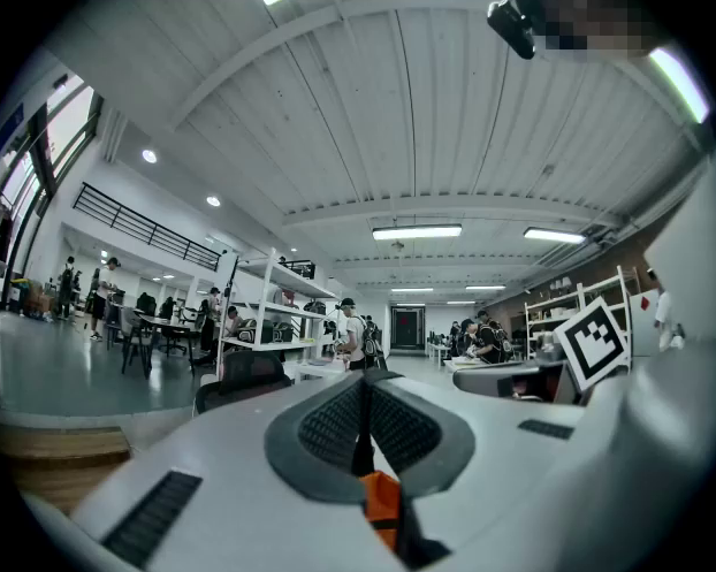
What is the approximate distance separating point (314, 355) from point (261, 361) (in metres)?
2.73

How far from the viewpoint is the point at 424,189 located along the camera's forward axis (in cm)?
189.9

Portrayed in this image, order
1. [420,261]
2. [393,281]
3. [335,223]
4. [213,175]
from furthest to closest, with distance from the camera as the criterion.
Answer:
[393,281], [420,261], [335,223], [213,175]

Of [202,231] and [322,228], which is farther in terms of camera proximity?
[202,231]

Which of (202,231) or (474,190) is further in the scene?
(202,231)

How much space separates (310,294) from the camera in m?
3.20

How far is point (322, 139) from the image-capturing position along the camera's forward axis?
1360 mm

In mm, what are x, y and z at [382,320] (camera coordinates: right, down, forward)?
(759, 1061, 5230)

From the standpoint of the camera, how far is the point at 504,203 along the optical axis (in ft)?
5.54

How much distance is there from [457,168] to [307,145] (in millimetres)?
1579

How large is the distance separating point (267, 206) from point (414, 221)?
7.278ft

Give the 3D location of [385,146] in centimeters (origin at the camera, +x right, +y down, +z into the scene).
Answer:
(26.1, -135.4, 141.4)

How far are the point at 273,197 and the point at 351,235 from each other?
1.46 m

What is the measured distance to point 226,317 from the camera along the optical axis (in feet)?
5.47

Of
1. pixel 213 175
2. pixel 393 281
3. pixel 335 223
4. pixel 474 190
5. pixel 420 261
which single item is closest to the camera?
pixel 213 175

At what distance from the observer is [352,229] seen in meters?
2.91

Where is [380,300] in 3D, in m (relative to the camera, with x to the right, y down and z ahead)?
(0.702, 0.469, 5.383)

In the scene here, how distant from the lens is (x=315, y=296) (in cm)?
336.7

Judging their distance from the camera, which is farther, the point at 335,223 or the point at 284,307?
the point at 335,223

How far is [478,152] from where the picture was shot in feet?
4.16

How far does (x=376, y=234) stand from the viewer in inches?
91.24

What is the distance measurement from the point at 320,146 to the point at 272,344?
207.6cm

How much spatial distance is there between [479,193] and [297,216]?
2552 millimetres
